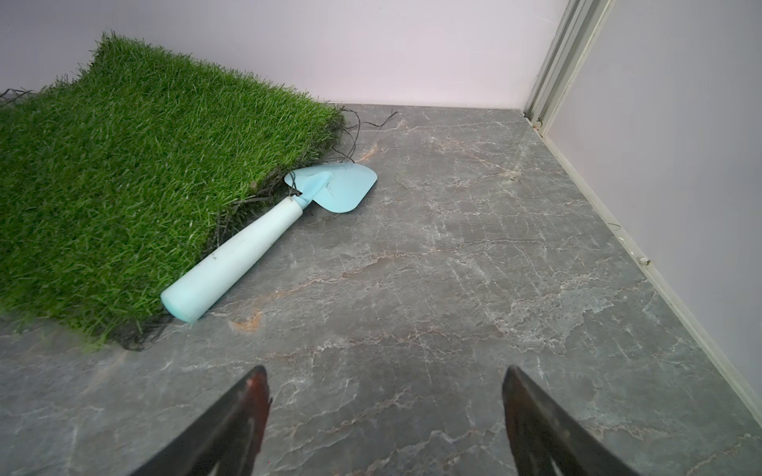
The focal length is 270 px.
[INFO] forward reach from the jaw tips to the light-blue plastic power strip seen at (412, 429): no light-blue plastic power strip in view
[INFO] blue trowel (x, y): (255, 235)
